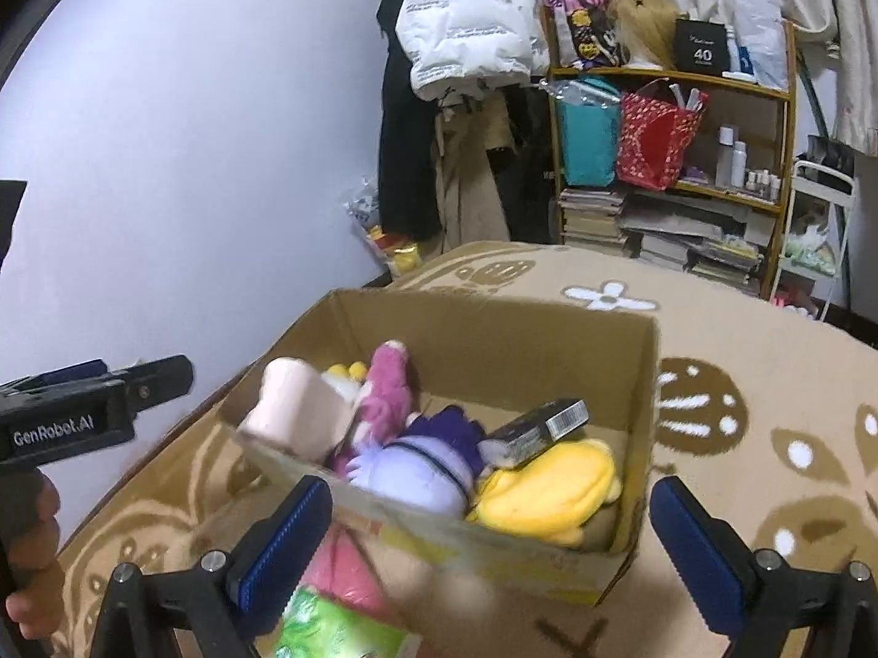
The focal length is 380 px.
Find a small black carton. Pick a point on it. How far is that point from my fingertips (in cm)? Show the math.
Where the fingertips would meet: at (494, 474), depth ≈ 12.9 cm
Small black carton: at (542, 425), depth ≈ 23.7 cm
Forward = object depth - fingertip depth = 23.7 - 12.9 = 10.8 cm
Right of the fingertips ≈ 3.1 cm
Down from the fingertips ≈ -0.1 cm
Total distance = √(forward² + right² + down²) = √(10.8² + 3.1² + (-0.1)²) = 11.2 cm
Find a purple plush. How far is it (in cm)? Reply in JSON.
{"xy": [418, 465], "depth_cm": 22.0}
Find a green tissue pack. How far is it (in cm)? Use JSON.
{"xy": [338, 650], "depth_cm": 14.4}
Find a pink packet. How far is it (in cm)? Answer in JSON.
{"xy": [345, 570], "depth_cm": 21.0}
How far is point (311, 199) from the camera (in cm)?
102.5
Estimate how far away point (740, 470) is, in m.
0.242
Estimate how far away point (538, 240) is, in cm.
121.8
